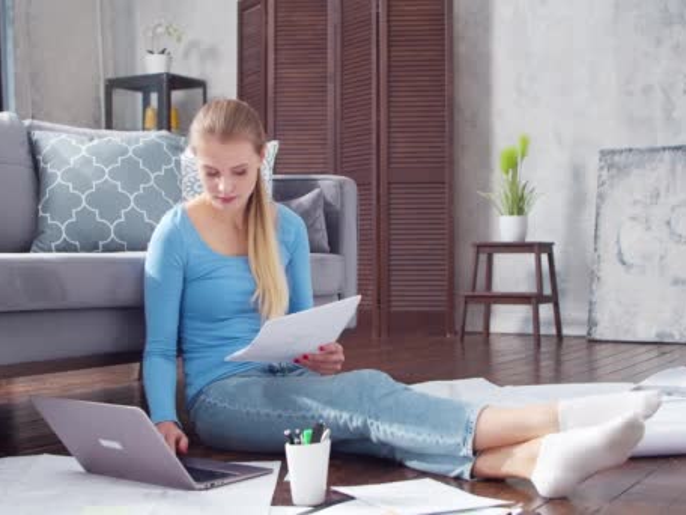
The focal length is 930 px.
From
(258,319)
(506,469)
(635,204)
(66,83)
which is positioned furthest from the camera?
(66,83)

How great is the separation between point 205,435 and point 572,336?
3.13 metres

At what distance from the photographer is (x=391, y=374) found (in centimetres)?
314

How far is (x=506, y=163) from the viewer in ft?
14.7

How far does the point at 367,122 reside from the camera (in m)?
4.87

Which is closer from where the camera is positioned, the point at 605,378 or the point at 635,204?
the point at 605,378

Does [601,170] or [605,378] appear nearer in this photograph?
[605,378]

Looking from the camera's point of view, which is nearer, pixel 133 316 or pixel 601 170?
pixel 133 316

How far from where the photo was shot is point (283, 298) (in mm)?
1849

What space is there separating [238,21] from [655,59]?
2362mm

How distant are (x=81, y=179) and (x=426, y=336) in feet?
7.80

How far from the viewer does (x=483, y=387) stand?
266 cm

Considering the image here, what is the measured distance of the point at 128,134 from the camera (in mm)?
2936

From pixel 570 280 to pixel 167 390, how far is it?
3.31 meters

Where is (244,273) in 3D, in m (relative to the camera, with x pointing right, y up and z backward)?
(-0.20, -0.03, -1.87)

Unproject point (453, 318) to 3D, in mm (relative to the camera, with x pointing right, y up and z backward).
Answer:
(573, -316, -4793)

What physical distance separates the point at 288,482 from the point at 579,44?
3646mm

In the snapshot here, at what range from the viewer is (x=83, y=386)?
2.96 metres

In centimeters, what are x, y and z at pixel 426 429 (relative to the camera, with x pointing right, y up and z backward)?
(14, -28, -151)

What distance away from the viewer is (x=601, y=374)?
3.10 metres

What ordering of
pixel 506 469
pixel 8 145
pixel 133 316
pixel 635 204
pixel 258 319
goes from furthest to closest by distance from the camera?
1. pixel 635 204
2. pixel 8 145
3. pixel 133 316
4. pixel 258 319
5. pixel 506 469

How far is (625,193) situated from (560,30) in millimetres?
913

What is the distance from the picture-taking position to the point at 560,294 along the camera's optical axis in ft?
15.4
